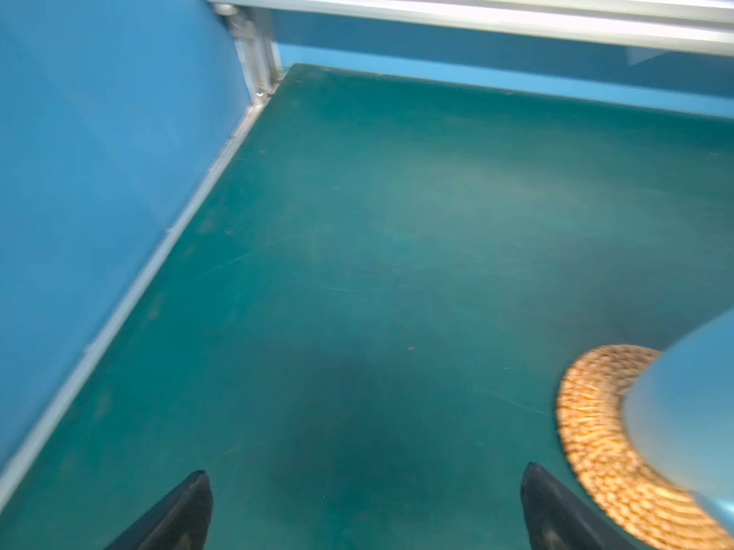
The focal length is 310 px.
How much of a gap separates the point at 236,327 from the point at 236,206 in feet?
0.346

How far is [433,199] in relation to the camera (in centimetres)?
26.0

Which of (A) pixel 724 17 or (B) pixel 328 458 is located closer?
(B) pixel 328 458

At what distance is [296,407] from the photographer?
18.1 cm

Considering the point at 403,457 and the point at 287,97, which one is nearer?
the point at 403,457

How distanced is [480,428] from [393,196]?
0.571 feet

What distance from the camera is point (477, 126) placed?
12.03 inches

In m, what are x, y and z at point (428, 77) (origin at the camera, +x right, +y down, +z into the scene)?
(0.073, -0.219, 0.373)

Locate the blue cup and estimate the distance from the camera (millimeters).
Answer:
(730,405), 111 millimeters

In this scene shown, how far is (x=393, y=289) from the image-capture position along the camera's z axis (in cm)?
21.9

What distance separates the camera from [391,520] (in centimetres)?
15.3

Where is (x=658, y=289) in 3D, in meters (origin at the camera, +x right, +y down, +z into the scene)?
(0.203, 0.009, 0.213)

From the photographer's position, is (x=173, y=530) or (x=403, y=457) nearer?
(x=173, y=530)

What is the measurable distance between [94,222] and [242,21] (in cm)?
27.8

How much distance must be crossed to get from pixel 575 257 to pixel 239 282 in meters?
0.249

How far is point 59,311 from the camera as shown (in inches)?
7.98

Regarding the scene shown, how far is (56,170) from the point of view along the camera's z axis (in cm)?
19.4

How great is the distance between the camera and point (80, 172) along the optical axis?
0.208m
